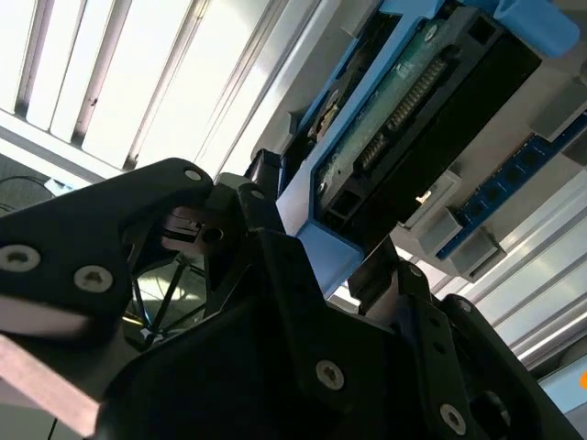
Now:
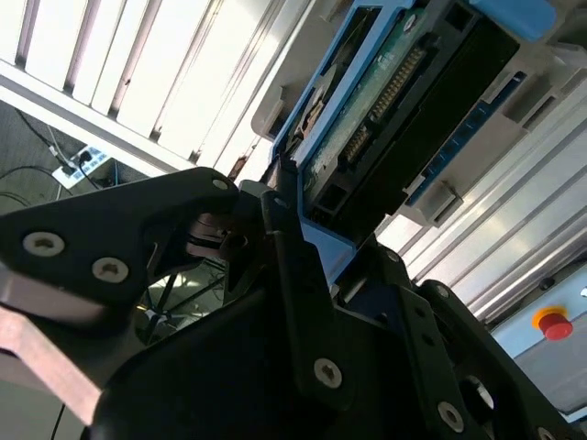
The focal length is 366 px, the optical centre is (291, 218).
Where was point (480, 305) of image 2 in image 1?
[516, 354]
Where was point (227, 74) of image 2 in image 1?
[216, 92]
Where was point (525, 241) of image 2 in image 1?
[574, 286]
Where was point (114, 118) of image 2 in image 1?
[79, 146]
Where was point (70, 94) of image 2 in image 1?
[23, 118]
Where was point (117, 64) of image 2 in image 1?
[80, 80]
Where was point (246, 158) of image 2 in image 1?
hidden
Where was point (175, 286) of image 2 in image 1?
[173, 300]
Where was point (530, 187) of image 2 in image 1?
out of view
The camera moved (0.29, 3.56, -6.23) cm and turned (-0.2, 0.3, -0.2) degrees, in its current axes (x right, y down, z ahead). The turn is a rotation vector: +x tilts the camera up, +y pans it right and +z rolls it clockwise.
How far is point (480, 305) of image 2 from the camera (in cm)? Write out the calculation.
Same point in image 1: (516, 354)
Lens distortion: small
With the camera's turn undone = (516, 354) rotated by (0.2, -0.3, 0.2) degrees = (513, 353)
Disparity in y = 353 − 305 = 48 px
Pixels from centre = 353 − 218 = 135 px
Depth = (focal length × move down − pixels from centre × move ahead) / disparity = (366 × 3.56 − 135 × (-6.23)) / 48 = (1302.96 − (-841.05)) / 48 = 2144.01 / 48 = 44.7 cm
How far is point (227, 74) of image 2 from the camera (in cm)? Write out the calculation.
Same point in image 1: (216, 92)
Lens distortion: small
With the camera's turn undone = (216, 92) rotated by (0.2, -0.3, 0.2) degrees = (214, 90)
Disparity in y = 90 − 74 = 16 px
Pixels from centre = 90 − 218 = -128 px
Depth = (focal length × move down − pixels from centre × move ahead) / disparity = (366 × 3.56 − (-128) × (-6.23)) / 16 = (1302.96 − 797.44) / 16 = 505.52 / 16 = 31.6 cm
